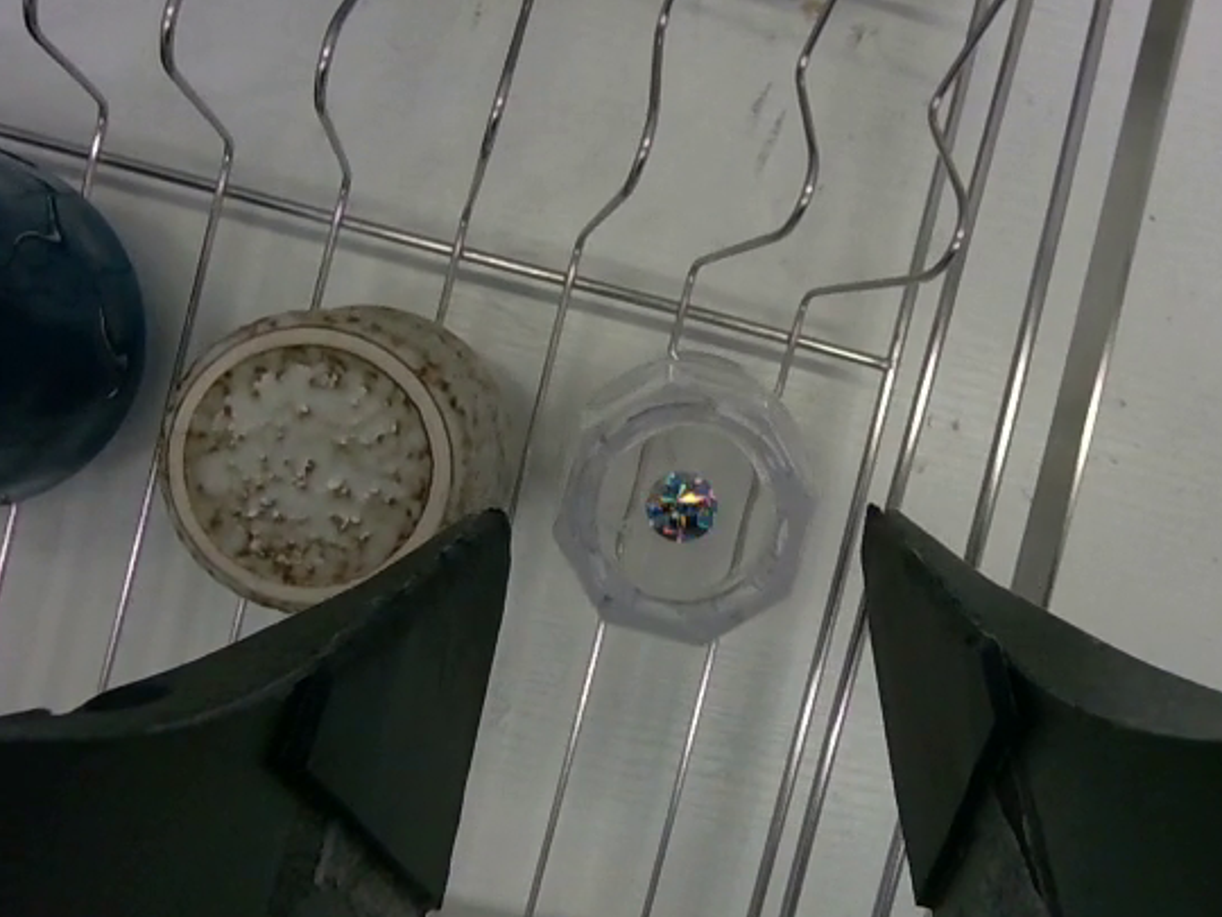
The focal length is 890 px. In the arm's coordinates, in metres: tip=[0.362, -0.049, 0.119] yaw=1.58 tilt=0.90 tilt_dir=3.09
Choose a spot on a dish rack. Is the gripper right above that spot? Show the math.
Dish rack: pixel (584, 69)
Spot straight below the gripper: (676, 570)
Gap right in the image ≈ -0.025 m
Gap up in the image ≈ 0.134 m
Image right, in the arm's axes = (cos(yaw), sin(yaw)) = (cos(1.58), sin(1.58)) = (-0.009, 1.000)
Image up, in the arm's axes = (-sin(yaw), cos(yaw)) = (-1.000, -0.009)
Move = gap right × image right + gap up × image up = -0.025 × (-0.009, 1.000) + 0.134 × (-1.000, -0.009) = (-0.134, -0.026) m
Goal = tip + move = (0.362, -0.049) + (-0.134, -0.026) = (0.228, -0.075) m
Distance to move = √((-0.134)² + (-0.026)²) = 0.136 m
Lined up (within 0.02 m)? 0.136 ≥ 0.02, so no
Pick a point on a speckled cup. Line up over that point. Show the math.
Speckled cup: pixel (333, 435)
Spot straight below the gripper: (676, 570)
Gap right in the image ≈ -0.071 m
Gap up in the image ≈ 0.026 m
Image right, in the arm's axes = (cos(yaw), sin(yaw)) = (cos(1.58), sin(1.58)) = (-0.009, 1.000)
Image up, in the arm's axes = (-sin(yaw), cos(yaw)) = (-1.000, -0.009)
Move = gap right × image right + gap up × image up = -0.071 × (-0.009, 1.000) + 0.026 × (-1.000, -0.009) = (-0.025, -0.071) m
Goal = tip + move = (0.362, -0.049) + (-0.025, -0.071) = (0.337, -0.120) m
Distance to move = √((-0.025)² + (-0.071)²) = 0.075 m
Lined up before the move (within 0.02 m)? 0.075 ≥ 0.02, so no
